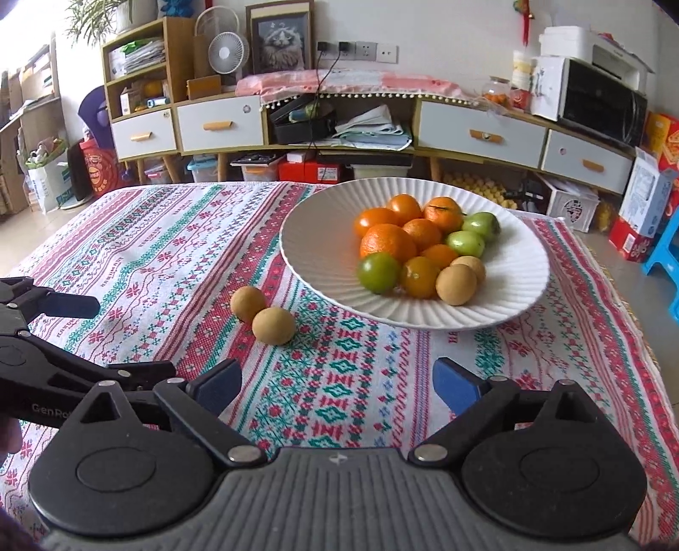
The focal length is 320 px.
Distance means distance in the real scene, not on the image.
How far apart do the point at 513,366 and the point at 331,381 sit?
0.381 ft

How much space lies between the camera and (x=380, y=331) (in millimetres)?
210

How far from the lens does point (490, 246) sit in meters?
0.253

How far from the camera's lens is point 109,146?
1.137 m

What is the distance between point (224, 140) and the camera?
1068 mm

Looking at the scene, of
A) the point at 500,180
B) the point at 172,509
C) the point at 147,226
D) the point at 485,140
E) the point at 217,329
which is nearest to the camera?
the point at 172,509

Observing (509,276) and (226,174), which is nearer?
(509,276)

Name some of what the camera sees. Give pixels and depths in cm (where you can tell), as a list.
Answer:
- microwave (598, 102)
- white ribbed plate (322, 250): 24.3 cm
- low cabinet (220, 123): 101.5 cm

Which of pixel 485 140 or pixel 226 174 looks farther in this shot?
pixel 226 174

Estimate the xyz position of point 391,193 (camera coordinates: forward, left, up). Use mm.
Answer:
(308, -56, 96)

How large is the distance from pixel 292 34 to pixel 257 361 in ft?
4.408

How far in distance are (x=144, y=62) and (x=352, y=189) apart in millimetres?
1240

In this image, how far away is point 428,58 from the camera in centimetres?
99.4

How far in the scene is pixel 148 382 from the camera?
143mm

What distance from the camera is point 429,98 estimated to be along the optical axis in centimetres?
87.7

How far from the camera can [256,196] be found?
357mm

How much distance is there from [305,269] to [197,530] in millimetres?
177

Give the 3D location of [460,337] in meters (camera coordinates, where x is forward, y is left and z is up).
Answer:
(0.196, -0.081, -0.033)
